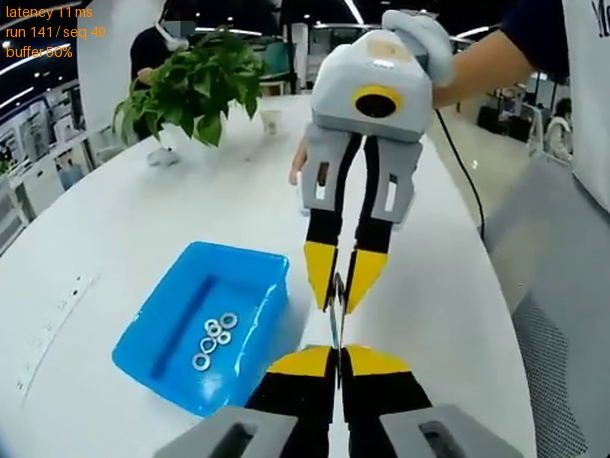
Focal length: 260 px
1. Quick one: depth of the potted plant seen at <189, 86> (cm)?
about 43.3 cm
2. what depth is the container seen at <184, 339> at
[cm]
about 23.2 cm
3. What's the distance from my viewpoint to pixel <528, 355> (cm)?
about 19.0 cm
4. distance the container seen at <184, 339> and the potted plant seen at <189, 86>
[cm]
about 46.1 cm
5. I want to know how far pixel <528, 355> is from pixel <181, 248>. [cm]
about 48.7 cm
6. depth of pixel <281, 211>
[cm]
about 42.2 cm
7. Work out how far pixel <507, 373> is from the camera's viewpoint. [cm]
about 16.6 cm
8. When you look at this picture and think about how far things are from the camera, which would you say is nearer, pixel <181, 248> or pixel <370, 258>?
pixel <370, 258>
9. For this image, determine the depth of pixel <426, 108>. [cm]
about 12.2 cm
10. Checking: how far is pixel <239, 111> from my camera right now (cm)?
about 122.9 cm
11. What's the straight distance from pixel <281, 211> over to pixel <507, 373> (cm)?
about 38.7 cm
